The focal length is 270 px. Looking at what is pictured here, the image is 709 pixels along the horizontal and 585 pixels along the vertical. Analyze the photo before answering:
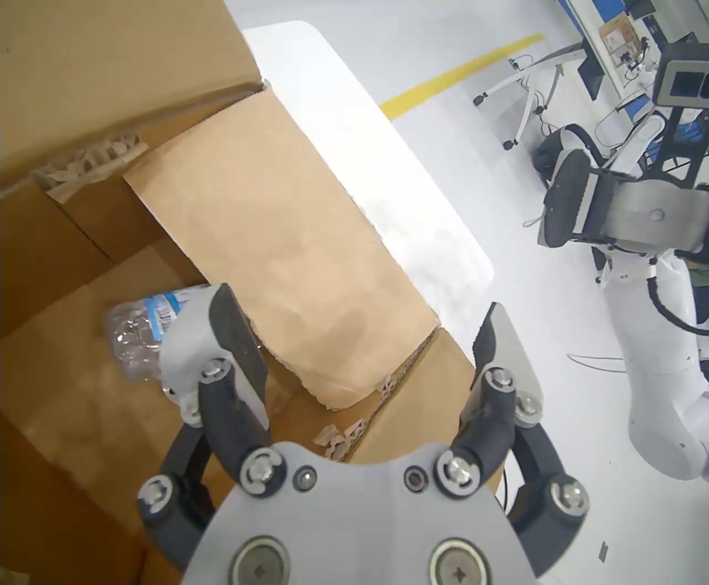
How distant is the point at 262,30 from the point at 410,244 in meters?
0.409

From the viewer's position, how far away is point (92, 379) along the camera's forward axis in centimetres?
22.4

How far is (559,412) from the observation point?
162.3 cm

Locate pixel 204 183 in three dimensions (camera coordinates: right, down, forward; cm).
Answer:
(-10.7, -7.5, 17.8)

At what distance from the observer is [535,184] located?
2.033 meters

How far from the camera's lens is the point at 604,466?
5.655ft

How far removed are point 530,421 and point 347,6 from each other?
2.199 m

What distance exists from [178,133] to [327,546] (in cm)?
23.3

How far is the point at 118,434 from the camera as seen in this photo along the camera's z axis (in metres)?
0.226

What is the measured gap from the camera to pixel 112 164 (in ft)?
0.498

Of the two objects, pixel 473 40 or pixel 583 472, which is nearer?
pixel 583 472

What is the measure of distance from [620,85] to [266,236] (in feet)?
7.123

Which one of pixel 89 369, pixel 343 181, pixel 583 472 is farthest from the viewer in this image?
pixel 583 472

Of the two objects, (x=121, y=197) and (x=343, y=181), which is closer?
(x=121, y=197)

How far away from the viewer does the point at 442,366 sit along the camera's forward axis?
0.717 feet

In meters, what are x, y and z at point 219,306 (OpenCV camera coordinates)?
(-0.051, 0.005, 0.094)

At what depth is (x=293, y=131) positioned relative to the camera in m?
0.194

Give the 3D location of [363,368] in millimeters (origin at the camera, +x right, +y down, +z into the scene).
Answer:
(3, 59, 205)

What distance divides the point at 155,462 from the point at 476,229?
5.633ft

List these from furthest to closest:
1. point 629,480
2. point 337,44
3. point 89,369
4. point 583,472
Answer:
1. point 629,480
2. point 583,472
3. point 337,44
4. point 89,369

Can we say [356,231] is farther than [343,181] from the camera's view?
No

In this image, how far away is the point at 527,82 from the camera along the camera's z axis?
2321 mm

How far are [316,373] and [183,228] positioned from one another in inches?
5.38
